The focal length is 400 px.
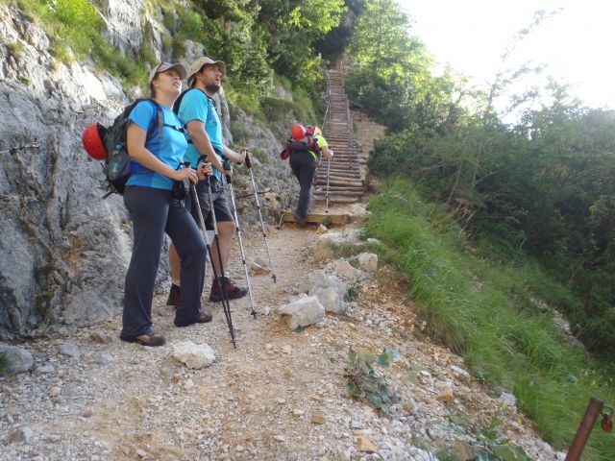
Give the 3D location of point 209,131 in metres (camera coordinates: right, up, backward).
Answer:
(-1.05, 1.06, -4.22)

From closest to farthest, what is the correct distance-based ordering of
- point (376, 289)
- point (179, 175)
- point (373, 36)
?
point (179, 175) → point (376, 289) → point (373, 36)

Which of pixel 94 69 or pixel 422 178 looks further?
pixel 422 178

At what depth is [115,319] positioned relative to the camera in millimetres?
3914

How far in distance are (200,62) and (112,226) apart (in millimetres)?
1969

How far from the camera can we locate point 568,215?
573 inches

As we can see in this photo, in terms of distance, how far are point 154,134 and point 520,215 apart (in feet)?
43.3

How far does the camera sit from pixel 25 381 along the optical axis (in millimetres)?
2785

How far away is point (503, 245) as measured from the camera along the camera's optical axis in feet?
41.3

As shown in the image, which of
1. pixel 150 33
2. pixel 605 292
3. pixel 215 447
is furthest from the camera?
pixel 605 292

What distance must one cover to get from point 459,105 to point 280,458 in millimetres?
18194

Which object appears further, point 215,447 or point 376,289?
point 376,289

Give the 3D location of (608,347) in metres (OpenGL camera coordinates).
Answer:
(7.41, -2.87, -9.79)

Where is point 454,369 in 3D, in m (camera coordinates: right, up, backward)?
(1.53, -1.45, -4.16)

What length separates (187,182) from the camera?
3598 millimetres

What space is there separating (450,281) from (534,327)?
1.78 m

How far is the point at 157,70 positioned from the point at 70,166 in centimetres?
159

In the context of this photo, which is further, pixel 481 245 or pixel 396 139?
pixel 396 139

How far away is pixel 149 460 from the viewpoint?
7.55 ft

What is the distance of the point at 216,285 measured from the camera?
470 centimetres

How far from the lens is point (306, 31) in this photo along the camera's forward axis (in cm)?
2169

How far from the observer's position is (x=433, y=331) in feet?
15.6

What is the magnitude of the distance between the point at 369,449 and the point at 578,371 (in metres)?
5.77
